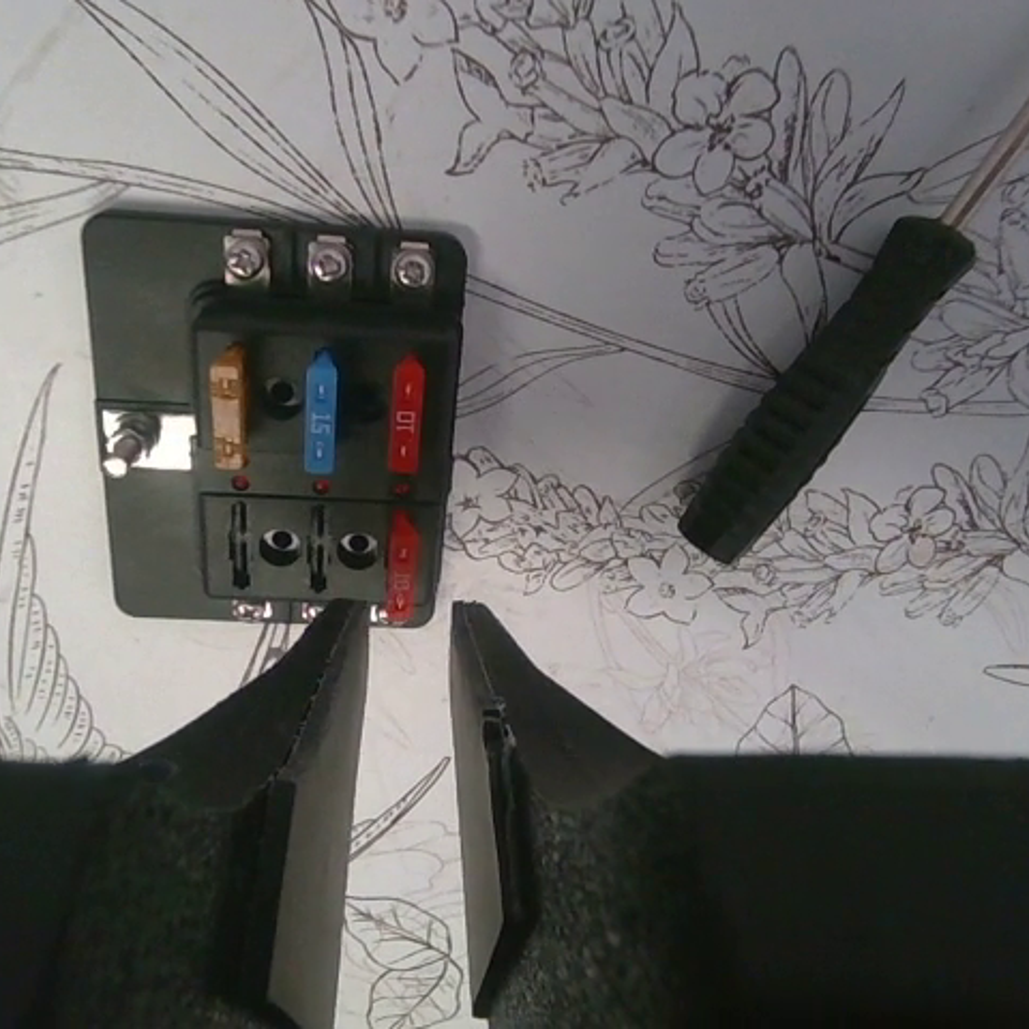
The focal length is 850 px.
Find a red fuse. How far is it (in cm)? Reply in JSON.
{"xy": [406, 397], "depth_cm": 14.6}
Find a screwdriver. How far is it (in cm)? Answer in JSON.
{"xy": [792, 429], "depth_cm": 16.2}
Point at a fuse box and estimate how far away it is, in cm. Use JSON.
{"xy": [277, 363], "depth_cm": 14.6}
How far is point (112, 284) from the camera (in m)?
0.155
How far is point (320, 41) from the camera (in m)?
0.144
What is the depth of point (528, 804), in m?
0.068
